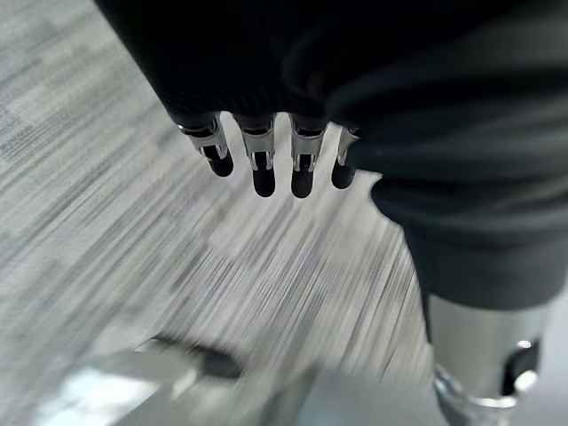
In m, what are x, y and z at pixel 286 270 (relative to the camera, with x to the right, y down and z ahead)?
(-0.011, 0.096, 0.655)

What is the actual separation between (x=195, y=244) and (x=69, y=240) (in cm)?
23.2

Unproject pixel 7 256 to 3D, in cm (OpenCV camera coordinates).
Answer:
(-52.1, 4.9, 50.3)

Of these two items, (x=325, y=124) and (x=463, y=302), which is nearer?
(x=463, y=302)

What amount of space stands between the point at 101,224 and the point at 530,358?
66.2cm

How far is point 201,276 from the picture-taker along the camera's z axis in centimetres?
59.3

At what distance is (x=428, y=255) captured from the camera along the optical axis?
7.4cm

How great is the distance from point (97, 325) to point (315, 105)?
24.22 inches

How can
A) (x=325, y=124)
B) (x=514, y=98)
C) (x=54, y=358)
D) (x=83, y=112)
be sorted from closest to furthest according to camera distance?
(x=514, y=98), (x=325, y=124), (x=54, y=358), (x=83, y=112)

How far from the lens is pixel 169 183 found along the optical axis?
61.9cm

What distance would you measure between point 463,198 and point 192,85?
72 millimetres

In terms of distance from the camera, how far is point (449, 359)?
0.089 meters

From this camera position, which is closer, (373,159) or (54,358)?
(373,159)

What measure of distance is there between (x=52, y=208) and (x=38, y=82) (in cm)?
28.8

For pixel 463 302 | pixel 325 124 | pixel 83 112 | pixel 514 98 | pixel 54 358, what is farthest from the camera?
pixel 83 112

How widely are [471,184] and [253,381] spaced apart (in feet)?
2.042

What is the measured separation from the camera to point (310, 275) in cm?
67.1

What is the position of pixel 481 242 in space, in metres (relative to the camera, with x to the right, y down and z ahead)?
(0.044, 0.003, 0.063)

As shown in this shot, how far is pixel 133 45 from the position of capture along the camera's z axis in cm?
6.5

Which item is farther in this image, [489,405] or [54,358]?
[54,358]

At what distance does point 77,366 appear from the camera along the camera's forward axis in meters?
0.496

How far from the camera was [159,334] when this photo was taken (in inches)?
21.42

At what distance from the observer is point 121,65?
64.7 cm
